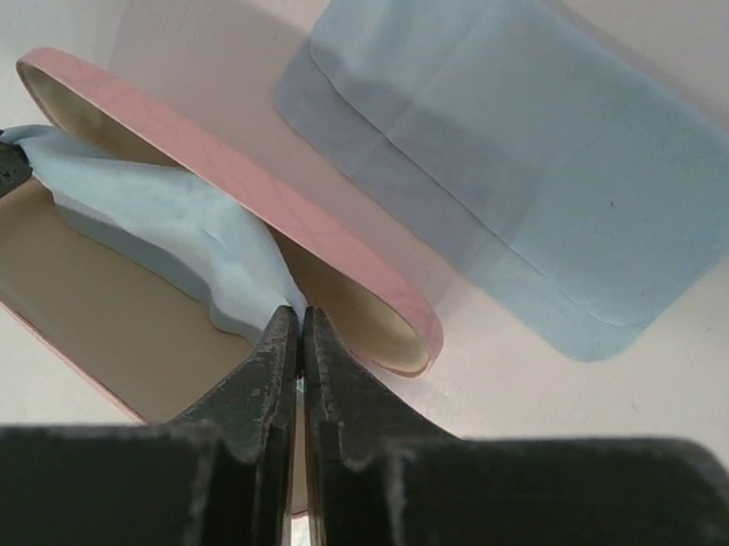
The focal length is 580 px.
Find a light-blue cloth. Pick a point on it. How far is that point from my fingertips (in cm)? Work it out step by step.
Where the fingertips would meet: at (300, 318), depth ~ 14.9 cm
Light-blue cloth: at (571, 185), depth ~ 16.8 cm
Ahead = object depth - fingertip depth = 16.8 - 14.9 = 1.9 cm
Right of the fingertips ~ 7.9 cm
Down from the fingertips ~ -3.7 cm
Total distance = sqrt(ahead**2 + right**2 + down**2) = sqrt(1.9**2 + 7.9**2 + (-3.7)**2) = 8.9 cm
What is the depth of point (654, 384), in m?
0.169
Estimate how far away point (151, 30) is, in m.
0.213
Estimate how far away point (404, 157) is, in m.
0.186
